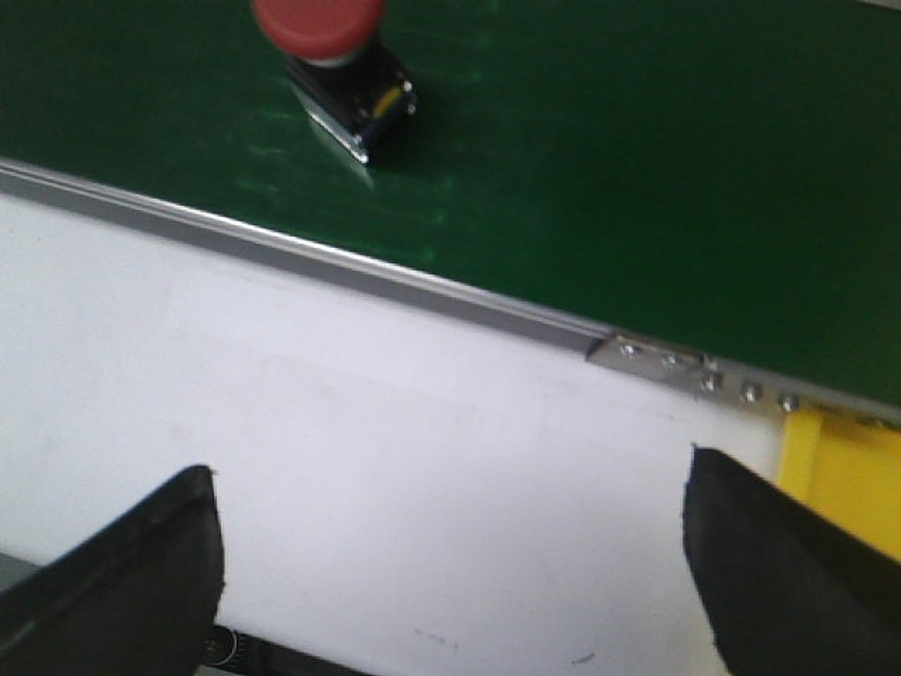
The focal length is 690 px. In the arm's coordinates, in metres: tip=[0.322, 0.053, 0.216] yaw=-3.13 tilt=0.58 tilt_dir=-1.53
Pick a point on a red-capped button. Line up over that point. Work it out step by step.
Red-capped button: at (311, 28)
Going straight down, the gripper lands at: (471, 488)
Error right in the image: about -0.039 m
Error up in the image: about 0.130 m
Image right, in the arm's axes = (cos(yaw), sin(yaw)) = (cos(-3.13), sin(-3.13)) = (-1.000, -0.012)
Image up, in the arm's axes = (-sin(yaw), cos(yaw)) = (0.012, -1.000)
Move = error right * image right + error up * image up = -0.039 * (-1.000, -0.012) + 0.130 * (0.012, -1.000) = (0.041, -0.130) m
New position = tip + move = (0.322, 0.053) + (0.041, -0.130) = (0.363, -0.077) m
Length of the move = sqrt(0.041^2 + (-0.130)^2) = 0.136 m
Lined up already (within 0.02 m)? 0.136 >= 0.02, so no
